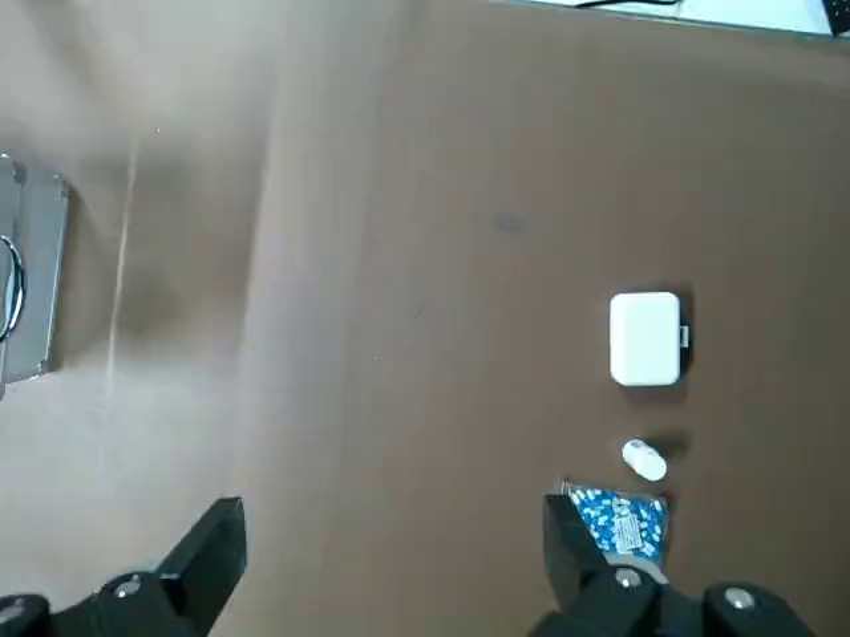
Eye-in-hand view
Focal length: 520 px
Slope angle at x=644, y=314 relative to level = 3°
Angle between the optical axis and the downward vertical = 3°
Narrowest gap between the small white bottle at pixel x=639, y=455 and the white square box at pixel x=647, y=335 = 2.7 inches
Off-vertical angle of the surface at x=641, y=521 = 87°
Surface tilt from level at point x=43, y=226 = 87°
